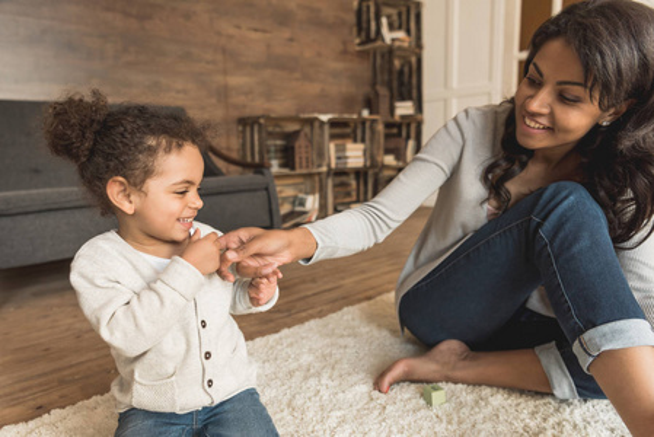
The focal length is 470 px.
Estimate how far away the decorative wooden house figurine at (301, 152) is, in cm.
372.1
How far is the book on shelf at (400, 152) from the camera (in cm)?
451.6
